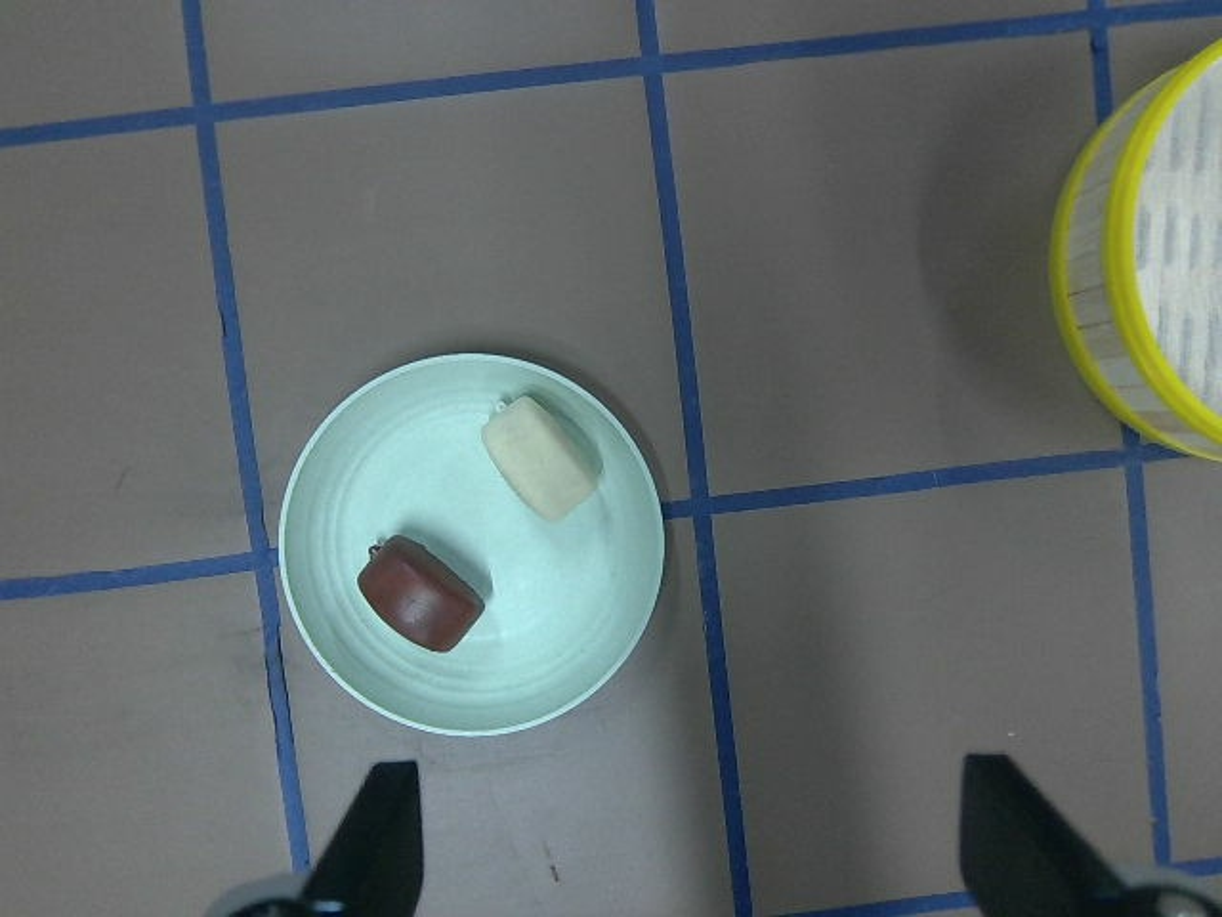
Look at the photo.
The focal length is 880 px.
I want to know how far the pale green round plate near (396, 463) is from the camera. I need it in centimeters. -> 48.3
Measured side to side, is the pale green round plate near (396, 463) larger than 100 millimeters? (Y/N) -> Y
